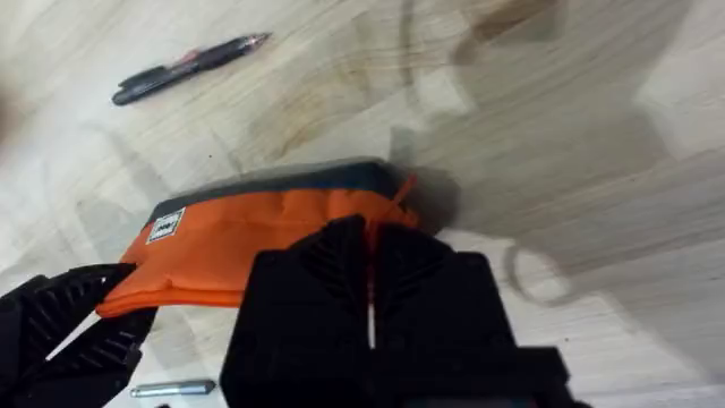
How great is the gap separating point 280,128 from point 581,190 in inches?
7.15

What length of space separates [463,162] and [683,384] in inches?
7.05

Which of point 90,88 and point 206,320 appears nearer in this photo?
point 90,88

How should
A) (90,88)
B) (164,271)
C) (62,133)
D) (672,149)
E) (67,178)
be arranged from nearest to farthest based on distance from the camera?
1. (672,149)
2. (164,271)
3. (90,88)
4. (62,133)
5. (67,178)

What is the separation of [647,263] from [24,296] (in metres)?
0.350

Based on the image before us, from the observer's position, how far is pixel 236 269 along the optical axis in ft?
0.720

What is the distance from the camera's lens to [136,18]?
11.00 inches

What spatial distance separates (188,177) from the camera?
1.052ft

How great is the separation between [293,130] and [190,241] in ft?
0.304

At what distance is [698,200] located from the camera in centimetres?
19.7

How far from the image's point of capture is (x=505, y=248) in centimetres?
24.4

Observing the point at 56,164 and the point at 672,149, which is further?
the point at 56,164

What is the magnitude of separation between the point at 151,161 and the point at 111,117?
4.6cm

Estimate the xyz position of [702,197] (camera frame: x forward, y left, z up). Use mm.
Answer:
(196, -158, 0)

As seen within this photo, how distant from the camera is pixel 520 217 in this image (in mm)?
233

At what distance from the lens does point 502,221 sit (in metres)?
0.238

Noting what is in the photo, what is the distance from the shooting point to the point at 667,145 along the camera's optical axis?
0.631 ft

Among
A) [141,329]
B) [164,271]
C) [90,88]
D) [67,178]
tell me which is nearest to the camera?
[164,271]

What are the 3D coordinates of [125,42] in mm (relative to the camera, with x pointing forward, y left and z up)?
(291, 171, 109)

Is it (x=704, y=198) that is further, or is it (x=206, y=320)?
(x=206, y=320)

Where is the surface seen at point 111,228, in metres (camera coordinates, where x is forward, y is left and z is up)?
(0.387, 0.239, -0.028)

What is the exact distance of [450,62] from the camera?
0.214m

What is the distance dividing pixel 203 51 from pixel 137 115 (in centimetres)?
8.8
